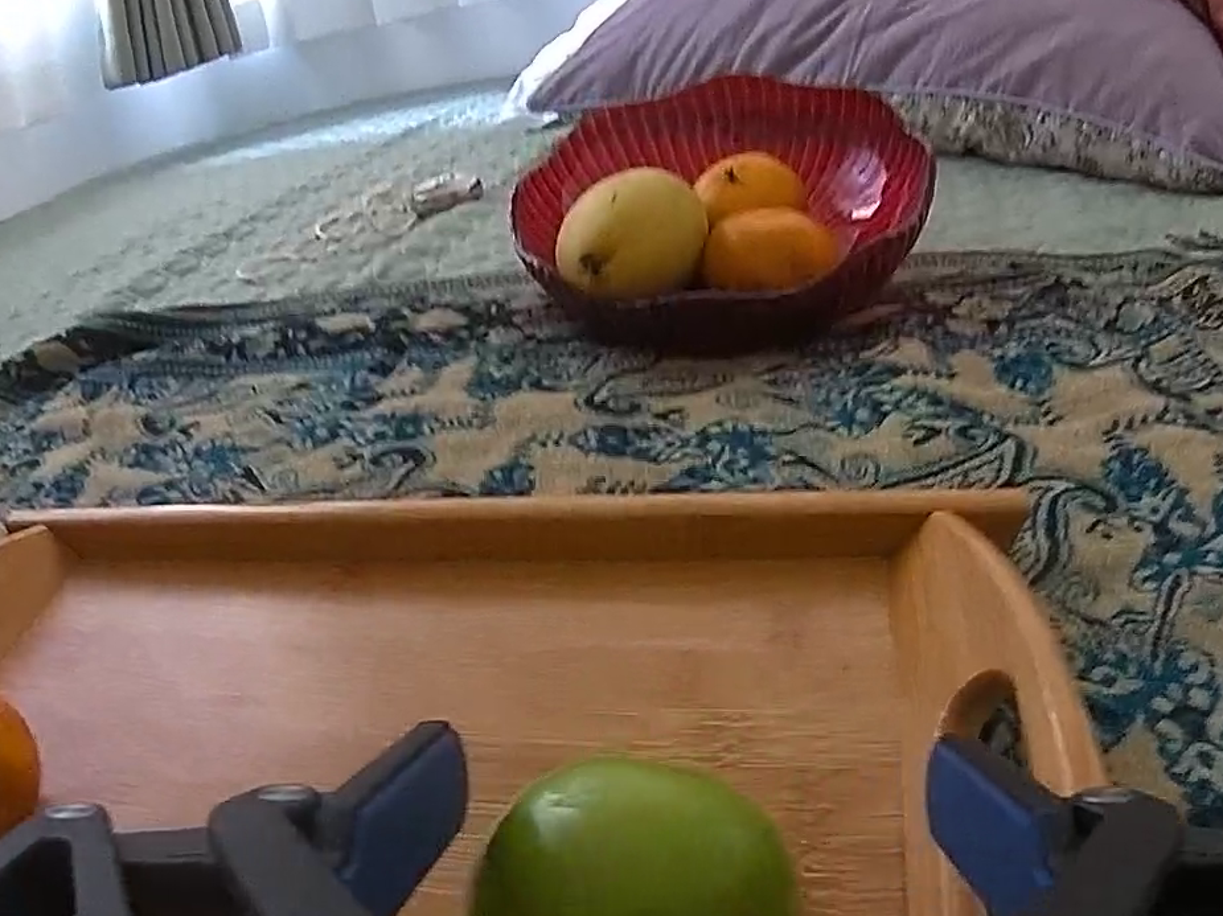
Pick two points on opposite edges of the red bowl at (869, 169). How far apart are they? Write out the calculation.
Real span ≈ 21.3 cm
Edge pixels: (518, 249), (934, 180)
Span in pixels = √((934 - 518)² + (249 - 180)²) = 422 px
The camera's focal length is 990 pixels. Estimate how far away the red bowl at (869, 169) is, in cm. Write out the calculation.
Depth = focal length · real span / span in pixels = 990 · 21.3 / 422 = 50.0 cm
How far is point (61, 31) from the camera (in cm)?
126.5
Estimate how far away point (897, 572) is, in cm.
28.2
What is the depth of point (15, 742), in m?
0.208
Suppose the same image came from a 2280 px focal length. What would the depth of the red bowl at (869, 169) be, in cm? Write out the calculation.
Depth = focal length · real span / span in pixels = 2280 · 21.3 / 422 = 115.1 cm
